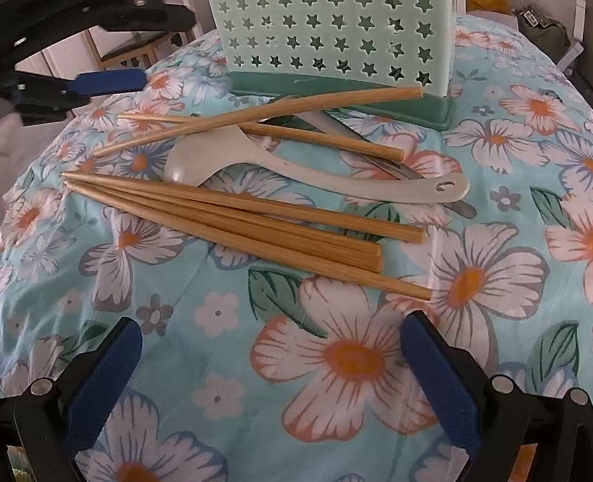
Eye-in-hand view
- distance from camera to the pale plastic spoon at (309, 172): 166 mm.
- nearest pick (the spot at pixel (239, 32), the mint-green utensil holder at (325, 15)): The mint-green utensil holder at (325, 15).
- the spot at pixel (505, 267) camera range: 112 mm.
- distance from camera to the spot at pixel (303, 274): 128 mm.
